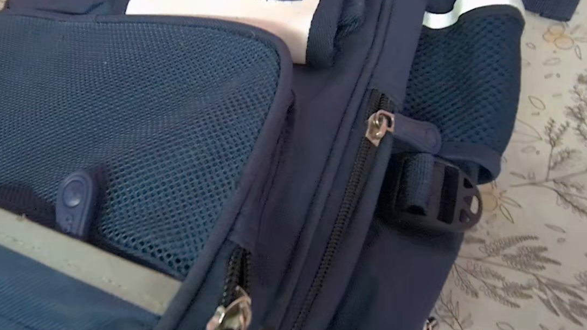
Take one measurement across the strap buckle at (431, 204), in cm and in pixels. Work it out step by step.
Physical size ≈ 2.9 cm
Opposite edges: (425, 231), (442, 158)
Size in pixels = √((442 − 425)² + (231 − 158)²) = 75 px
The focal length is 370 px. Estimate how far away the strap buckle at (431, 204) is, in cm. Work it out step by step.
Depth = focal length × physical size ÷ size in pixels = 370 × 2.9 ÷ 75 = 14.3 cm
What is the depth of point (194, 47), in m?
0.148
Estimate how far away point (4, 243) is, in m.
0.130
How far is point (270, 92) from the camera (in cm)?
12.7
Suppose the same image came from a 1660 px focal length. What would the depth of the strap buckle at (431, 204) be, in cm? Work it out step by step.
Depth = focal length × physical size ÷ size in pixels = 1660 × 2.9 ÷ 75 = 64.2 cm
